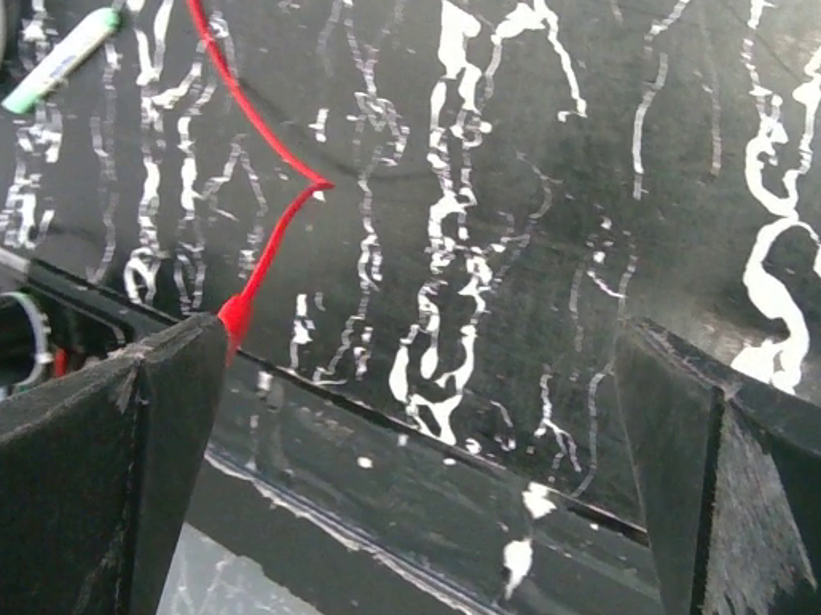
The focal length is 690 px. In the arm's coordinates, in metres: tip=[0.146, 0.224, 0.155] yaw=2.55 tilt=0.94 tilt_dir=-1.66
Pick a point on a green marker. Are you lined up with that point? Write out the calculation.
Green marker: at (101, 19)
Going straight down, the gripper lands at: (628, 267)
Offset right in the image ≈ -0.317 m
Offset up in the image ≈ 0.133 m
Image right, in the arm's axes = (cos(yaw), sin(yaw)) = (cos(2.55), sin(2.55)) = (-0.830, 0.558)
Image up, in the arm's axes = (-sin(yaw), cos(yaw)) = (-0.558, -0.830)
Move = offset right × image right + offset up × image up = -0.317 × (-0.830, 0.558) + 0.133 × (-0.558, -0.830) = (0.189, -0.287) m
Goal = tip + move = (0.146, 0.224) + (0.189, -0.287) = (0.335, -0.063) m
Distance to move = √(0.189² + (-0.287)²) = 0.344 m
Lined up (within 0.02 m)? 0.344 ≥ 0.02, so no
